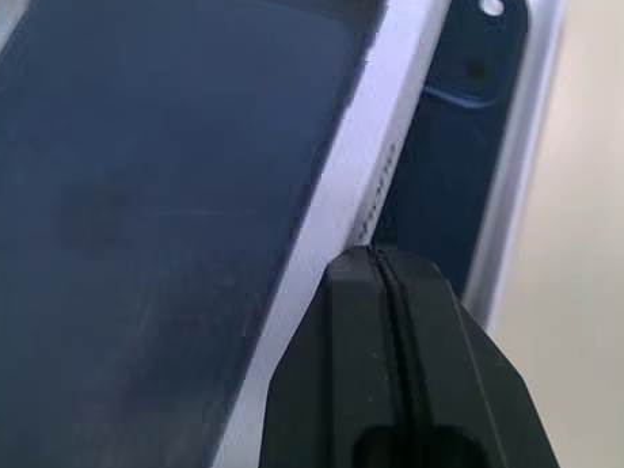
Please compare the spot at pixel x=242, y=277 and the spot at pixel x=524, y=37 and say which is nearer to the camera. Reply in plain English.
The spot at pixel x=242, y=277, I think.
For this image, determine the depth of the spot at pixel x=151, y=68. Reply in plain English.
Its depth is about 10.9 cm.
I want to know how far the spot at pixel x=516, y=48 is from the camera. Reply in plain English.
Roughly 16.3 cm.
